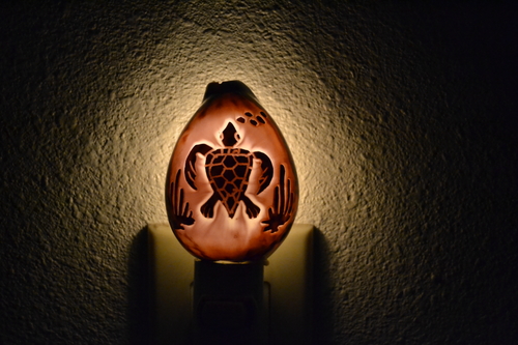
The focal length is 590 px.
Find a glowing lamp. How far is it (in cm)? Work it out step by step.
Pixel: (230, 178)
Edges: (232, 81), (232, 259)
Size in pixels = 259 - 81 = 178 px
Actual size: about 7.2 cm
Depth = focal length * actual size / size in pixels = 590 * 7.2 / 178 = 23.9 cm
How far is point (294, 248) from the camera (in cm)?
27.4
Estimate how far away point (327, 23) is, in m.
0.28
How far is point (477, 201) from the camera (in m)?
0.28
